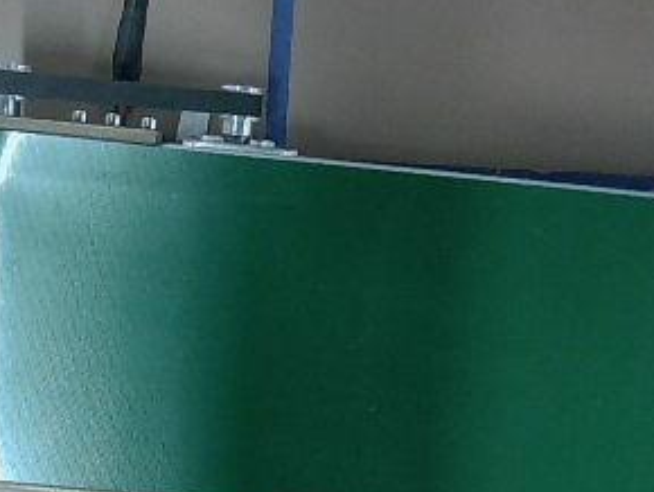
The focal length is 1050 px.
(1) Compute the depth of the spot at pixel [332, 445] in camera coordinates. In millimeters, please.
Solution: I'd say 444 millimeters.
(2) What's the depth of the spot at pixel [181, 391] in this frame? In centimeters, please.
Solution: Somewhere near 43.3 centimeters.
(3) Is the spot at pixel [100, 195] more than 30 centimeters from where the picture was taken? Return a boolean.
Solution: true
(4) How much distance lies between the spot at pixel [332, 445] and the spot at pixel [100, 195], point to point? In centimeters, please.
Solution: The distance is about 14.3 centimeters.
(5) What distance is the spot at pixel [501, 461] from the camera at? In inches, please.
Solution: I'd say 17.9 inches.
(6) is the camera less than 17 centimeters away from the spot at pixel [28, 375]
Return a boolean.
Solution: false
